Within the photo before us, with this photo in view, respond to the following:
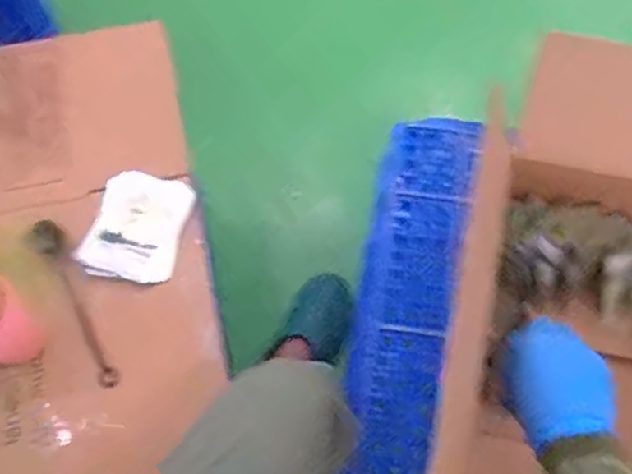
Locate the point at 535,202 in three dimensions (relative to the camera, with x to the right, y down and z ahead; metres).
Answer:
(0.223, -0.035, 0.655)

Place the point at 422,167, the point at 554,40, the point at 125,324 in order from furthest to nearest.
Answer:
the point at 422,167 → the point at 125,324 → the point at 554,40

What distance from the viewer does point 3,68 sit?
0.82 metres

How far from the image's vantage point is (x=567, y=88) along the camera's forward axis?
24.19 inches

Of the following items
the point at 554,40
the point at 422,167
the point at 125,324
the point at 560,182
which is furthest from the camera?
the point at 422,167

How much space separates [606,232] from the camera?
2.200ft

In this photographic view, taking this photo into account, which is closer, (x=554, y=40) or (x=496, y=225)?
(x=554, y=40)

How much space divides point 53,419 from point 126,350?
0.327ft

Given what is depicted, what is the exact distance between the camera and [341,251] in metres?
1.52

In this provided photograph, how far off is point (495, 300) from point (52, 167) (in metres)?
0.54

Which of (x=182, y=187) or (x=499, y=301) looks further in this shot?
(x=182, y=187)

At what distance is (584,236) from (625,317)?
101mm

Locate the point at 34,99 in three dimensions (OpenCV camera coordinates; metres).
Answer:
(-0.340, -0.166, 0.814)

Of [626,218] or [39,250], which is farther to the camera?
[39,250]

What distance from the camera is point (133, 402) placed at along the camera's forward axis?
2.311ft

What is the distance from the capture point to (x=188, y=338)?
725mm

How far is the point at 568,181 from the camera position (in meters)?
0.66

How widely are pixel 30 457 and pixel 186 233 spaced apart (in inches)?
11.16

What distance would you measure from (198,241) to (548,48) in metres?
0.43

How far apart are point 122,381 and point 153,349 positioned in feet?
0.15

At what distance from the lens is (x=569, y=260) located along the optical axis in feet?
2.27

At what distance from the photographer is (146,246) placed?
2.553ft

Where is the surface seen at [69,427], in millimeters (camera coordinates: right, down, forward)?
(-256, 199, 694)
